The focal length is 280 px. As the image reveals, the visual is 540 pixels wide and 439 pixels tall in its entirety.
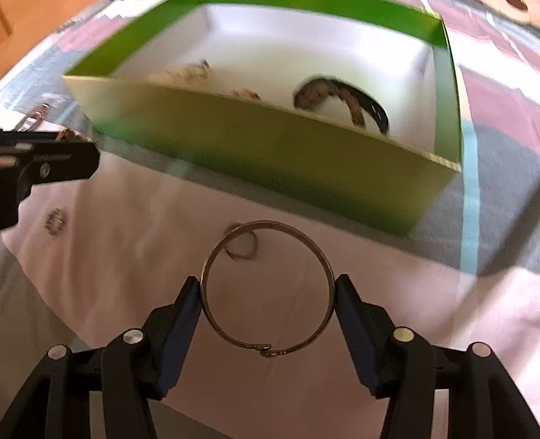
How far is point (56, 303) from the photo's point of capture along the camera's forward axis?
0.485 ft

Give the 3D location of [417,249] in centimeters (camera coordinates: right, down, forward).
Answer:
(9.0, 1.9, 15.5)

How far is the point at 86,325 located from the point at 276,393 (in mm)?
124

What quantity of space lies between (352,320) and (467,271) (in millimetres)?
113

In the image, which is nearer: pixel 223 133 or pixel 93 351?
pixel 93 351

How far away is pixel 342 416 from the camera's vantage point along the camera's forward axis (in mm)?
116

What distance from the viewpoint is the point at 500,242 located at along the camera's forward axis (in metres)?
0.150

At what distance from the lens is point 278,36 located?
27.0cm

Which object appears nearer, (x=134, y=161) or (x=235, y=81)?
(x=134, y=161)

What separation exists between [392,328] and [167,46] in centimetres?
32.1

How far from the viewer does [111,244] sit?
168 mm

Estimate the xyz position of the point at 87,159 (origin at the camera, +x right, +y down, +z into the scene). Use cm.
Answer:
(-8.5, -2.7, 10.9)

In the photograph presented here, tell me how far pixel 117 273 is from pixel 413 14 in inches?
12.94

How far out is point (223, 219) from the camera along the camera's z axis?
0.172 m

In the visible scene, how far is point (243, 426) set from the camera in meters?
0.117

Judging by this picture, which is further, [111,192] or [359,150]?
[111,192]

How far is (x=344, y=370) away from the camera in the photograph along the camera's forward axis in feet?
0.421

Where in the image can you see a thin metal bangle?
[267,285]
